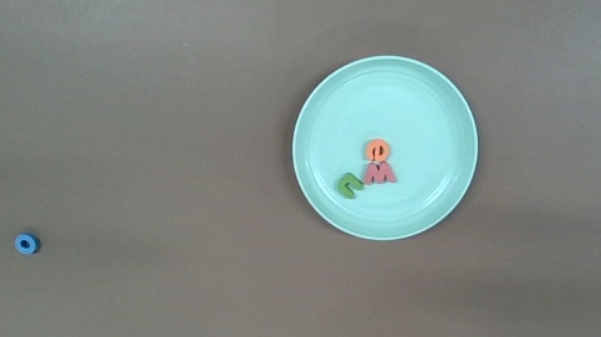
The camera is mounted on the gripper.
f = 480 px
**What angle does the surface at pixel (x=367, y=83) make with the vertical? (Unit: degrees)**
77

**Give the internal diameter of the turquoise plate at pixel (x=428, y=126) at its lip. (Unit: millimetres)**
189

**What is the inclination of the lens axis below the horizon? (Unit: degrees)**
79

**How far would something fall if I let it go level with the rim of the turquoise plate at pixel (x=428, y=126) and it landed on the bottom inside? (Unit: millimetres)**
21

